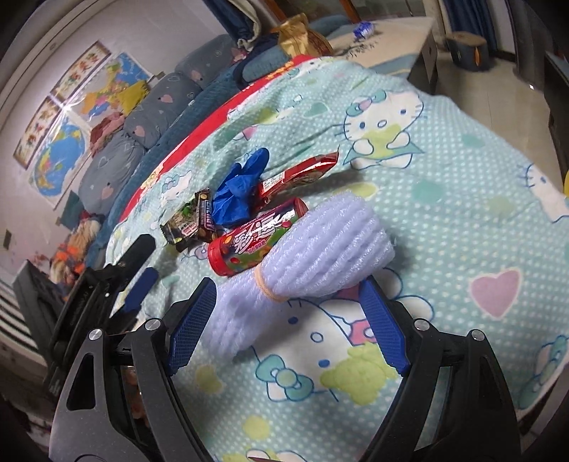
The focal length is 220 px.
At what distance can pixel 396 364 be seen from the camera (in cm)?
6.1

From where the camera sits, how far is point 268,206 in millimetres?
205

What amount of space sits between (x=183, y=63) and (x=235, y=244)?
9.558ft

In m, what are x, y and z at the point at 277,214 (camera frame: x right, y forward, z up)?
(-0.005, 0.155, 0.008)

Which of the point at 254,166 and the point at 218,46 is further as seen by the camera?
the point at 218,46

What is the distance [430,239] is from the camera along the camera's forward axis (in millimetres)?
110

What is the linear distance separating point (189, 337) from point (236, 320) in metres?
0.049

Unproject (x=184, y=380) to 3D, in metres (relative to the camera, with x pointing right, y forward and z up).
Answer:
(-0.093, 0.150, -0.143)

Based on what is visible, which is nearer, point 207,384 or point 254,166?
point 207,384

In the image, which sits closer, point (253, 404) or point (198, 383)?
point (253, 404)

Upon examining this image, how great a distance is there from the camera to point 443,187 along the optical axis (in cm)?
11.9

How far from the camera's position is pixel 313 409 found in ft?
0.312

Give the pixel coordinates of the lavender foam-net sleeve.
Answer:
(313,245)

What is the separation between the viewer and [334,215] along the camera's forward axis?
0.103m

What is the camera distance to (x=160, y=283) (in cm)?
23.2

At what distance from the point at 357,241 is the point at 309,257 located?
0.079ft

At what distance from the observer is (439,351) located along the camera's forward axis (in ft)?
0.173

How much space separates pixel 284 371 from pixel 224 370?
5.4 cm
